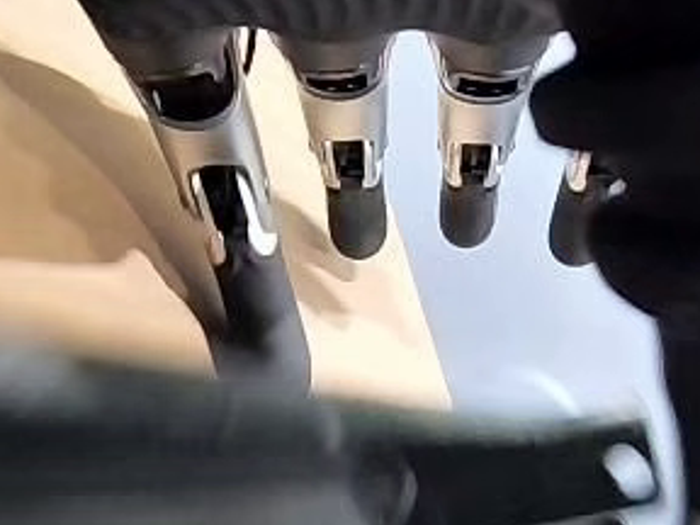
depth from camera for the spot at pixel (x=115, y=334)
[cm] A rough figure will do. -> approx. 12 centimetres
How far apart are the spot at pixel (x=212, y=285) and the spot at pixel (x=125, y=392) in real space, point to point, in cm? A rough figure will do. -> approx. 3 centimetres
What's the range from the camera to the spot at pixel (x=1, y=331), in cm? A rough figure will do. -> approx. 11 centimetres
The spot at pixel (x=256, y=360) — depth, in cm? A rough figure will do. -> approx. 14 centimetres
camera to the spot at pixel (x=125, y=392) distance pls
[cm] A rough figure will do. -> approx. 12 centimetres
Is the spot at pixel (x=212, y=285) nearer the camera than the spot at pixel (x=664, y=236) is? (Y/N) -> N
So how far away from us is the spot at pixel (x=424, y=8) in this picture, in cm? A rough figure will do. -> approx. 9 centimetres
